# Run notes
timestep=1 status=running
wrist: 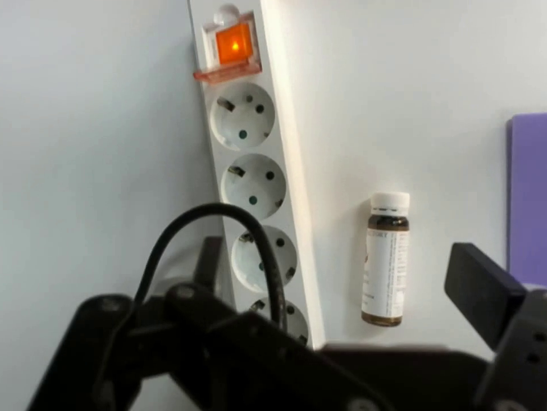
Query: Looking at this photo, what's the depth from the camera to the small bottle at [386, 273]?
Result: 24.8 centimeters
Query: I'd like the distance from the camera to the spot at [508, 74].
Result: 24.7 centimeters
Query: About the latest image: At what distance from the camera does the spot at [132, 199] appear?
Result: 31.4 centimeters
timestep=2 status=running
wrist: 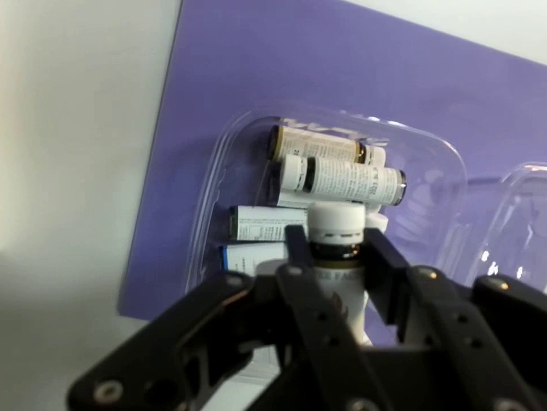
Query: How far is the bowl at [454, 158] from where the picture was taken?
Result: 31.3 centimeters
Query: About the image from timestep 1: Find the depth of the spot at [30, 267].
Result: 34.1 centimeters
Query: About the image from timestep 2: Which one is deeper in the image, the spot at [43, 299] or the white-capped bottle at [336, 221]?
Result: The spot at [43, 299]
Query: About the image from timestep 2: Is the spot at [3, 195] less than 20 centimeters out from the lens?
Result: No
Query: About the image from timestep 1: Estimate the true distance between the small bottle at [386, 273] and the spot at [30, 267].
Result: 28.4 centimeters
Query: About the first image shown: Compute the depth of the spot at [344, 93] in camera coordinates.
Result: 27.1 centimeters
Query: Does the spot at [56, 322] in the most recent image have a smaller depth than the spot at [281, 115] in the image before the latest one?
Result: No
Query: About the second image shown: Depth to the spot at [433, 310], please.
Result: 10.3 centimeters
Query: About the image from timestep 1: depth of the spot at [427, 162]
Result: 25.9 centimeters
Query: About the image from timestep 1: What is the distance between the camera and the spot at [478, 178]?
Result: 25.2 centimeters
